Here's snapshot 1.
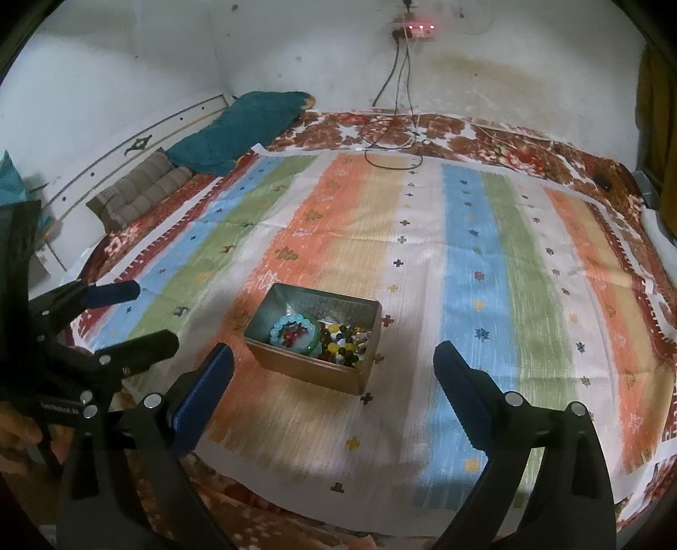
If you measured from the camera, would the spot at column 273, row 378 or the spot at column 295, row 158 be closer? spot at column 273, row 378
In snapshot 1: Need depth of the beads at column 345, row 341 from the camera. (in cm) 33
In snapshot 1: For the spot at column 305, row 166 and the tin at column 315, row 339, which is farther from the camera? spot at column 305, row 166
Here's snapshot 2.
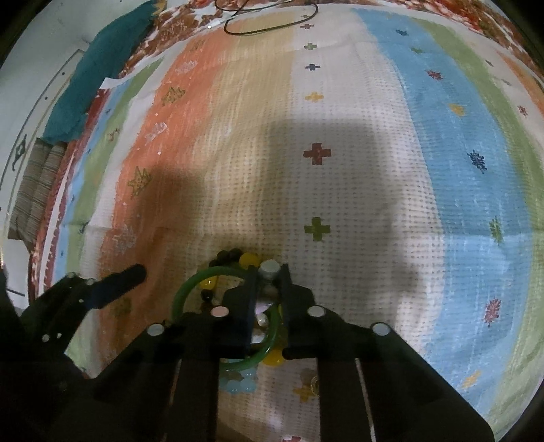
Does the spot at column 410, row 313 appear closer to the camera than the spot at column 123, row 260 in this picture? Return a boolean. true
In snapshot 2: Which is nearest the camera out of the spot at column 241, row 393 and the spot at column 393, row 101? spot at column 241, row 393
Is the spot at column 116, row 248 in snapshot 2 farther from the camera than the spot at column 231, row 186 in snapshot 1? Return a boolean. false
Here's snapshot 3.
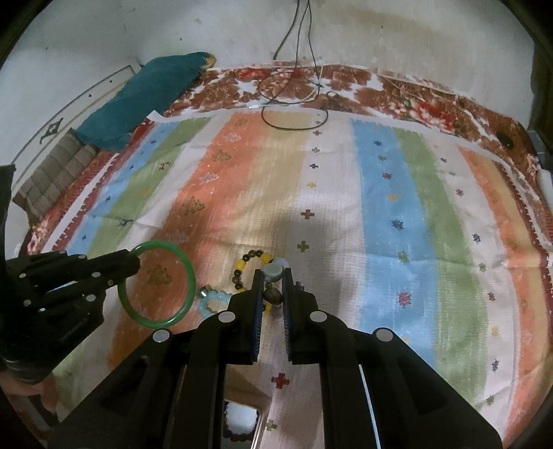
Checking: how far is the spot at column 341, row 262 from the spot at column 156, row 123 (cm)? 71
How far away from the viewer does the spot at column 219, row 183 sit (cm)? 37
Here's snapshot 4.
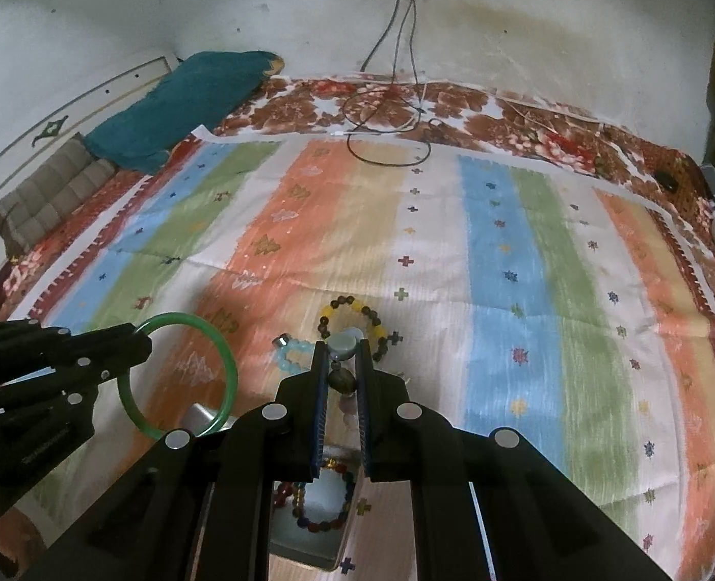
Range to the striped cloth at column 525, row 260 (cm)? 40
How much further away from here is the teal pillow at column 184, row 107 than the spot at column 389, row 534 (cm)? 45
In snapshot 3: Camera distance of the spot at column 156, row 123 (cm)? 58
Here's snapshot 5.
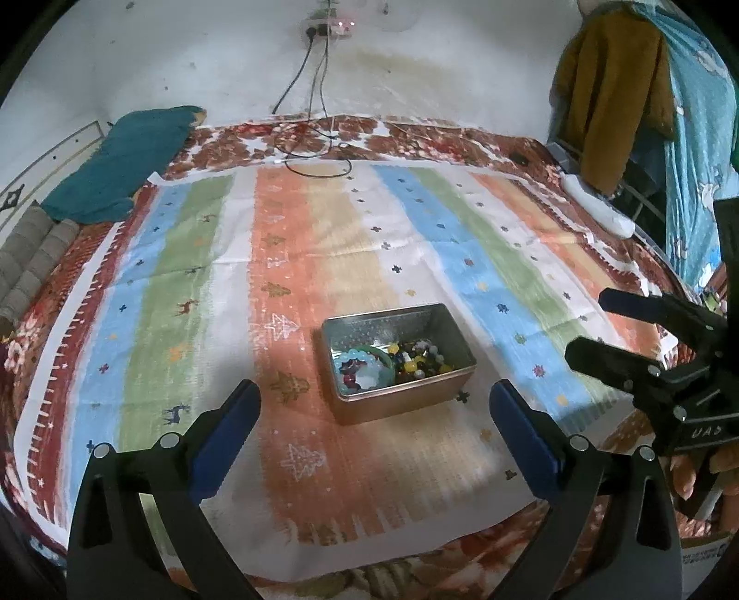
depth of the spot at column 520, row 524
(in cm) 19
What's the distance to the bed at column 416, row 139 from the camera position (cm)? 92
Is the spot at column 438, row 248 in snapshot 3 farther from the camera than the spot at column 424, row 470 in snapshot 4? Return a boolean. true
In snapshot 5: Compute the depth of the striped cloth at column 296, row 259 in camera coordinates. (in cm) 44
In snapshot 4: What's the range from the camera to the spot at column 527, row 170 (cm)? 57
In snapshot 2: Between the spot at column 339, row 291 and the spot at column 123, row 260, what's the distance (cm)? 20
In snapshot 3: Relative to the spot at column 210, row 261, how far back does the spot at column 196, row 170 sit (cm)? 12
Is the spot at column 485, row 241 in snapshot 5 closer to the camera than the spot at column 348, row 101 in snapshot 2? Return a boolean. false
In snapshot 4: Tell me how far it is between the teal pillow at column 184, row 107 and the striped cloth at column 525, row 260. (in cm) 88
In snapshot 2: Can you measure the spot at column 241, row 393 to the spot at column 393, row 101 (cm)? 27
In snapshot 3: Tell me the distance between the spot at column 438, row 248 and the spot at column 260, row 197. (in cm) 30
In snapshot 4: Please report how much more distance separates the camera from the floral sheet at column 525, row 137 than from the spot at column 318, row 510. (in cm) 44
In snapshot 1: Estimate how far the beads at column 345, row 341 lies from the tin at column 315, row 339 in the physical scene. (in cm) 4
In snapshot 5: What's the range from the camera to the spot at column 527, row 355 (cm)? 36
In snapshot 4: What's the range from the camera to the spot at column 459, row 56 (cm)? 70
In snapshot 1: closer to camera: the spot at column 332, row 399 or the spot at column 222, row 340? spot at column 332, row 399
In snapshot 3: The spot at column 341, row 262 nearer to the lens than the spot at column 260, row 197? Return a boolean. true
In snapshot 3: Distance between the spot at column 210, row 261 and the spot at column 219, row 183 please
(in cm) 15
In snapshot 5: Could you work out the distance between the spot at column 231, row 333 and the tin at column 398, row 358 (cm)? 21
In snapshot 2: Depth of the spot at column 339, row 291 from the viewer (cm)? 12
